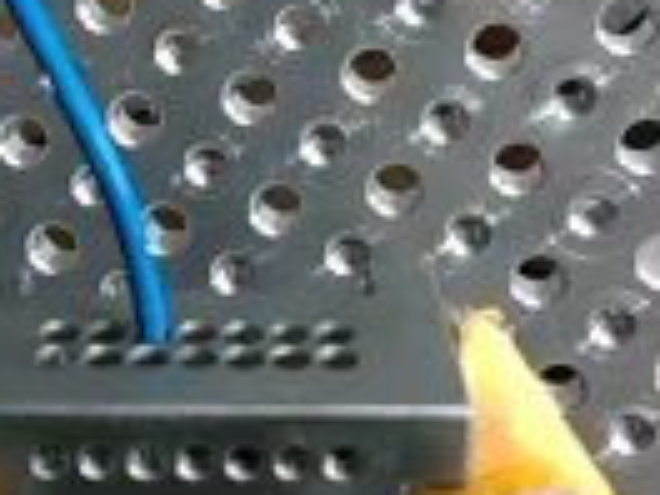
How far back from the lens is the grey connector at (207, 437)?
Close to 11.4 centimetres.
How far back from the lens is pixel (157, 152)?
Close to 25.1 centimetres.
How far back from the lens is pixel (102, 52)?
Close to 24.5 centimetres.
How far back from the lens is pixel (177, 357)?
Close to 11.8 centimetres.
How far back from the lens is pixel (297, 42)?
Close to 24.3 centimetres.
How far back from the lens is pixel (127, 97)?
Close to 24.8 centimetres.
